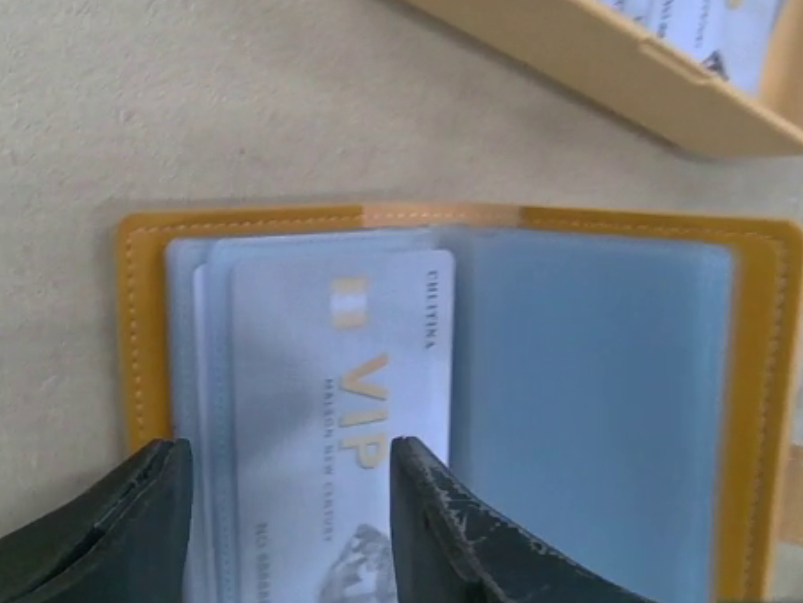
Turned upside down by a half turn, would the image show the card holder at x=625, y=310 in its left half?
yes
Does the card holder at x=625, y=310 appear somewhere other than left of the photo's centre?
yes
